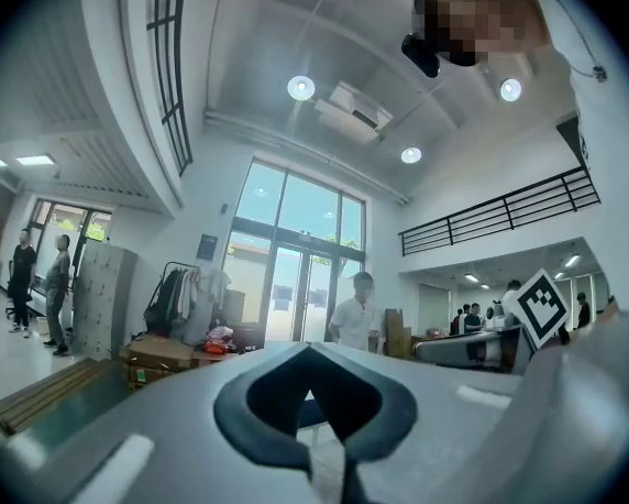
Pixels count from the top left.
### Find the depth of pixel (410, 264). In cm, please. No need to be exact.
About 426cm.

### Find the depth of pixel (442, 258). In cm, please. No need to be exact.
About 354cm.

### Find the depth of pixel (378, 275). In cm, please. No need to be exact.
About 414cm.

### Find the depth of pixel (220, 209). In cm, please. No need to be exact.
About 280cm.

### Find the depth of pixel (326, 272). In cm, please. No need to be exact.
About 384cm.

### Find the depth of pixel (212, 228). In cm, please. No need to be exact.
About 266cm.

